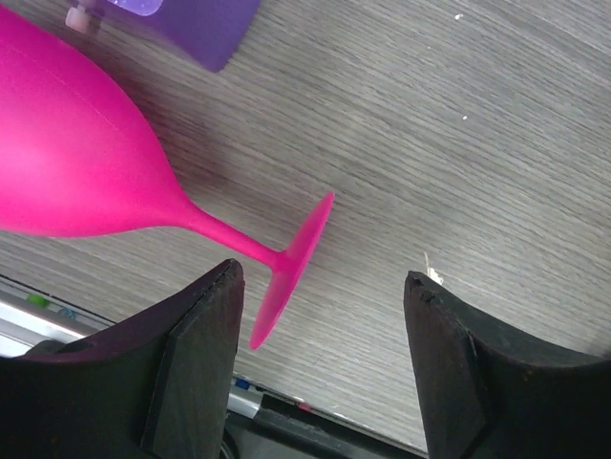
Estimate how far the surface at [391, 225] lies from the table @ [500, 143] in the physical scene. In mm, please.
67
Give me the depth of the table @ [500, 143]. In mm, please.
198
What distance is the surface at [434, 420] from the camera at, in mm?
106
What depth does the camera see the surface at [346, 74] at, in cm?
19.6
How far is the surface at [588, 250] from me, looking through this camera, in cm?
20.7
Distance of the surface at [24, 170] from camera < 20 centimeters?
Yes.
